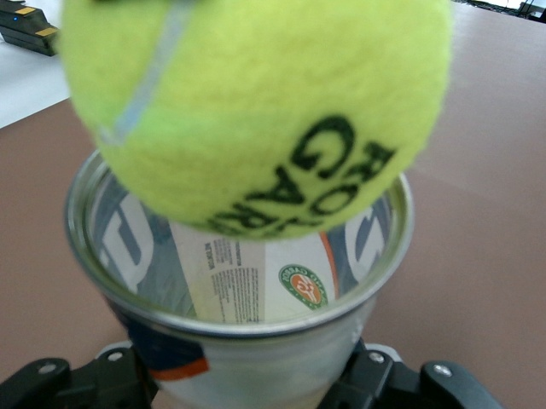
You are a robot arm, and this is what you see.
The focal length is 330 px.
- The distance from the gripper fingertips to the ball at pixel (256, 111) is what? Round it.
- 5 in
